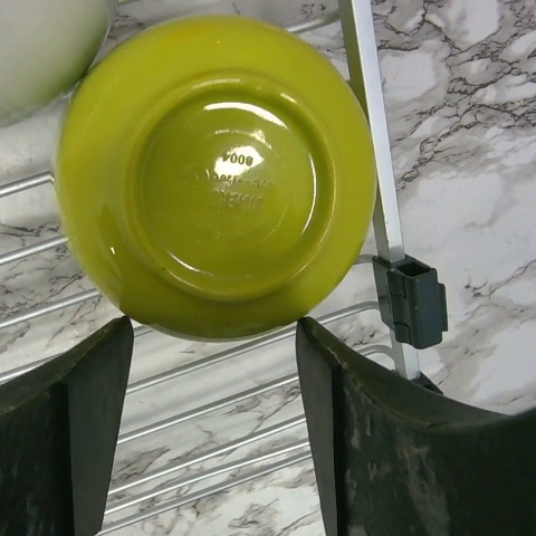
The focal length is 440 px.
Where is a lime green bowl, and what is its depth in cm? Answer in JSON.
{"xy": [216, 168], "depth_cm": 11.8}
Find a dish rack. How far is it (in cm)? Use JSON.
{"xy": [364, 50], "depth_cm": 13.9}
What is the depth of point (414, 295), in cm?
15.6
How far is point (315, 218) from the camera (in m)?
0.127
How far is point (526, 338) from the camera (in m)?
0.290
